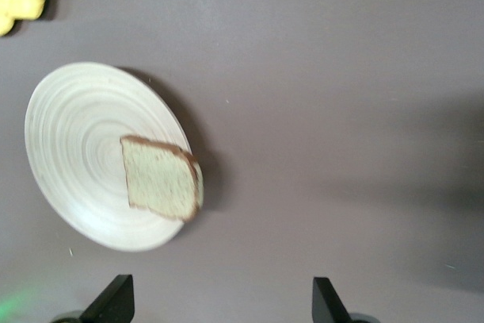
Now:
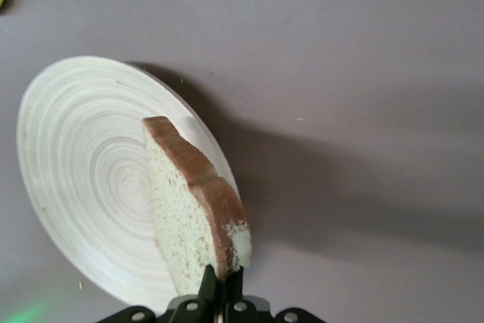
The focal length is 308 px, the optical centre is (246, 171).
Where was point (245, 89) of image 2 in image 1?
[192, 83]
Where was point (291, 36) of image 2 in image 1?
[218, 51]
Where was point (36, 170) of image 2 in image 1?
[38, 147]
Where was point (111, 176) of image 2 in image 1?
[98, 149]
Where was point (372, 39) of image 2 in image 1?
[263, 54]
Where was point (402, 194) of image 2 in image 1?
[288, 146]
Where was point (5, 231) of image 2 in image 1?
out of view
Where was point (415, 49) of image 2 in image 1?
[285, 60]
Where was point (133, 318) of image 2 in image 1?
on the gripper
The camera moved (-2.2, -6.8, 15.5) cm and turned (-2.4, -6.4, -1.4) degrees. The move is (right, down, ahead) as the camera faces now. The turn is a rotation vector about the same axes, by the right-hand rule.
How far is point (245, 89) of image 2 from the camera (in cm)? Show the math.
Match in image 1: (192, 83)
Lens distortion: small
Without the rotation = (192, 83) rotated by (2.4, 6.4, 1.4) degrees = (229, 69)
Parallax in y = 69 − 89 = -20 px
Pixels from centre = 69 − 171 = -102 px
Depth = (focal length × move down − pixels from centre × move ahead) / parallax = (308 × (-6.8) − (-102) × 15.5) / (-20) = (-2094.4 − (-1581)) / (-20) = -513.4 / (-20) = 25.7 cm
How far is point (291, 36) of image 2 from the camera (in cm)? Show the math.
Match in image 1: (218, 51)
Lens distortion: small
Without the rotation = (218, 51) rotated by (2.4, 6.4, 1.4) degrees = (255, 36)
Parallax in x = 255 − 291 = -36 px
Pixels from centre = 255 − 246 = 9 px
Depth = (focal length × move right − pixels from centre × move ahead) / parallax = (308 × (-2.2) − 9 × 15.5) / (-36) = (-677.6 − 139.5) / (-36) = -817.1 / (-36) = 22.7 cm
